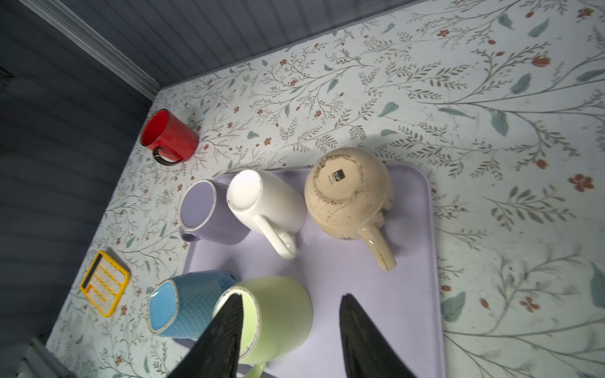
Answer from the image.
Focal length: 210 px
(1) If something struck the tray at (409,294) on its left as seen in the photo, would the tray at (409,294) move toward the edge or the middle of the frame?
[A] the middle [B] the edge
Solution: B
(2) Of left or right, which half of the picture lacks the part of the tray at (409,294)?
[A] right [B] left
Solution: B
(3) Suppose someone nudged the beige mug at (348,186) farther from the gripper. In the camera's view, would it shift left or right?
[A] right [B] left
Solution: A
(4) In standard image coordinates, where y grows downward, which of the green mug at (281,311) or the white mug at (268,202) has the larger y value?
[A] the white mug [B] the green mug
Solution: B
